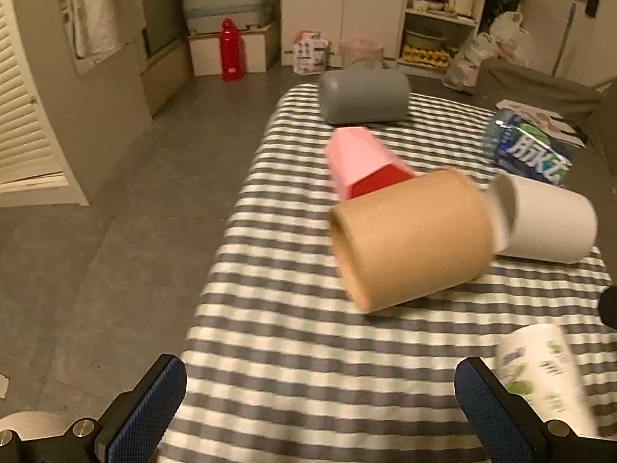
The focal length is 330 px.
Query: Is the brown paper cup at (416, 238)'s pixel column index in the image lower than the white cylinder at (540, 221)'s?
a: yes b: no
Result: a
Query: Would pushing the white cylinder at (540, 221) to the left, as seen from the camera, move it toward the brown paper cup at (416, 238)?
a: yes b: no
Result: a
